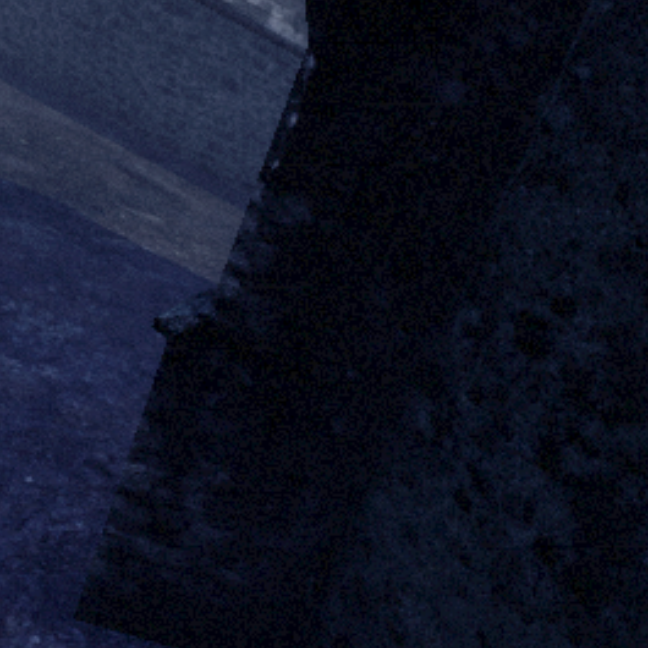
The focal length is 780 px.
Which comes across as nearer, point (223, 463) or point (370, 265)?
point (370, 265)

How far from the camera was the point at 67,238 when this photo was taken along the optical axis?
11.3m

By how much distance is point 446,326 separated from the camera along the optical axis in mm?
4264

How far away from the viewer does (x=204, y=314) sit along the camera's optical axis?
4.57 m

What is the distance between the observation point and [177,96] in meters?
17.0

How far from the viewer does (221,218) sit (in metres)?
14.7

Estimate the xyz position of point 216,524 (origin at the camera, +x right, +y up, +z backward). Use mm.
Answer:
(-649, -1271, -4975)

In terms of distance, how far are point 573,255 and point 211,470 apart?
2529 millimetres

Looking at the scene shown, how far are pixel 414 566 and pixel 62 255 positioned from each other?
7.72 metres

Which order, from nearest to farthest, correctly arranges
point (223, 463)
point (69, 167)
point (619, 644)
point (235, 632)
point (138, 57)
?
point (619, 644) < point (223, 463) < point (235, 632) < point (69, 167) < point (138, 57)

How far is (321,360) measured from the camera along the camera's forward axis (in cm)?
455

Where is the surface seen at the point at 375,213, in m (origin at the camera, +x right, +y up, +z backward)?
(0.30, 0.53, -4.25)

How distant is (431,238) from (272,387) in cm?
124

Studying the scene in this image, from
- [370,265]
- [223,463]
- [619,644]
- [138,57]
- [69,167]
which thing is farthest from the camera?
[138,57]

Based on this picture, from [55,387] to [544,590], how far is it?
570cm

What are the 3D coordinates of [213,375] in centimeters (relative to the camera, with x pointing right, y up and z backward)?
(-58, -33, -467)

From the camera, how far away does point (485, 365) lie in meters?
3.95

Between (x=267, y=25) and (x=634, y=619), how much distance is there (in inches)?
574

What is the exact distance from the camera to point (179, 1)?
1663 cm

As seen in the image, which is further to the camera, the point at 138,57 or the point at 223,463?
the point at 138,57

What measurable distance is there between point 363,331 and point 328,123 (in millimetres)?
1054

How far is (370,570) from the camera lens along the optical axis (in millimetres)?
4511

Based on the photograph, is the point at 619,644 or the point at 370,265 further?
the point at 370,265
